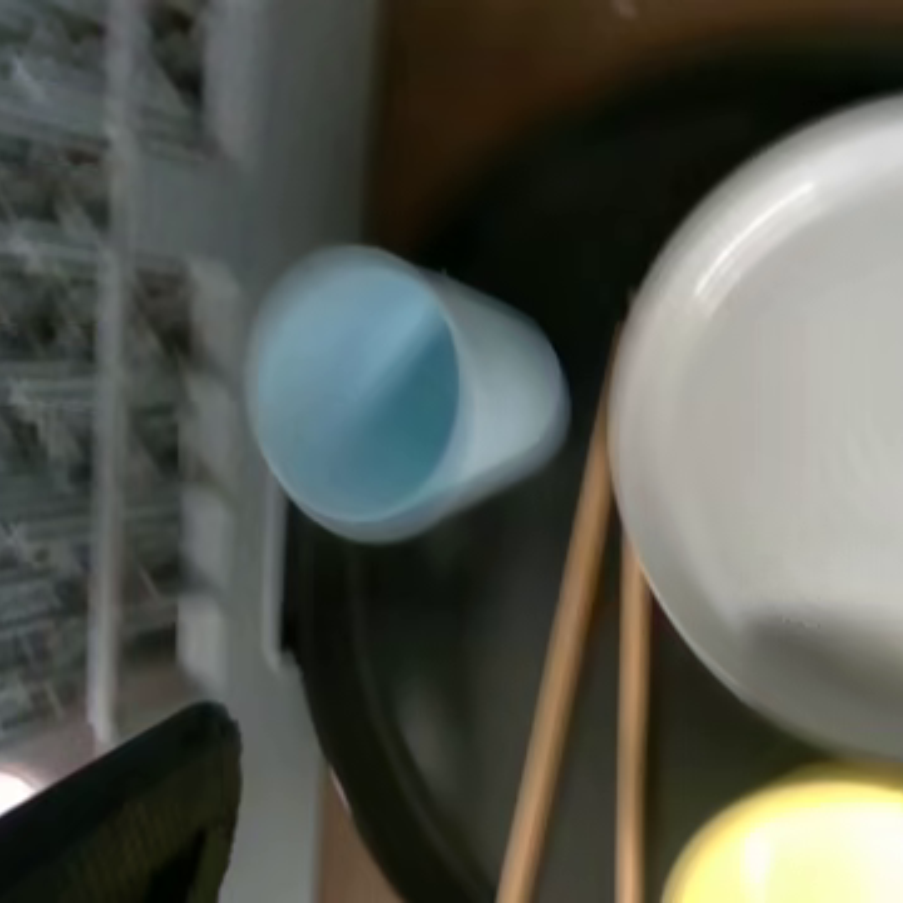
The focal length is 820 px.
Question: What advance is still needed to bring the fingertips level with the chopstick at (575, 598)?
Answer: I'd say 17.5 centimeters.

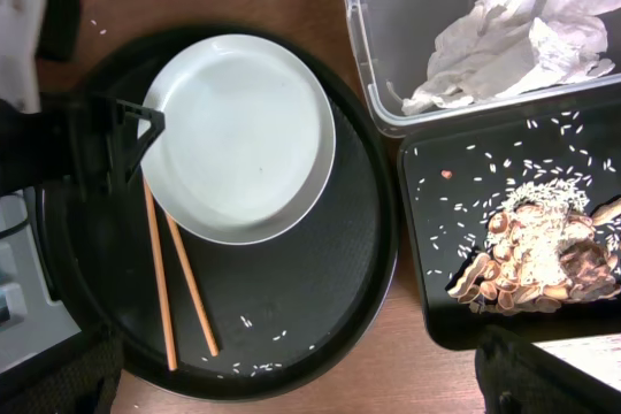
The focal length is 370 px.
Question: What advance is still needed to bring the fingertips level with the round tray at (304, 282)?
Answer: I'd say 22.6 centimeters.

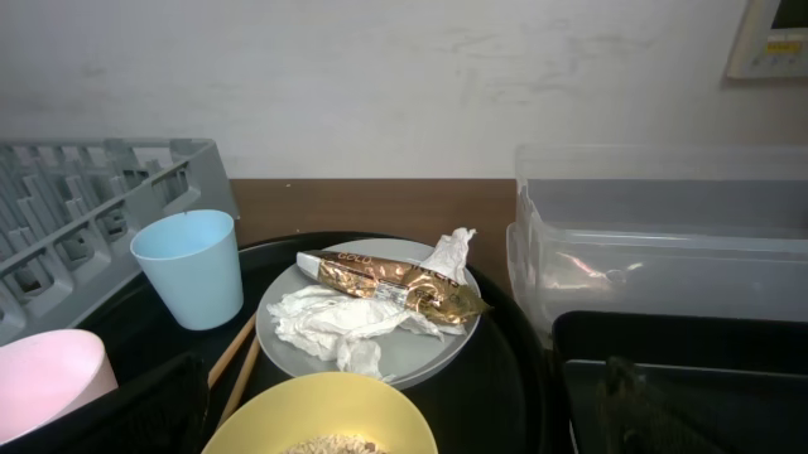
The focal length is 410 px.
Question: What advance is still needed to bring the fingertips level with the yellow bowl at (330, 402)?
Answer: I'd say 11.1 centimeters.

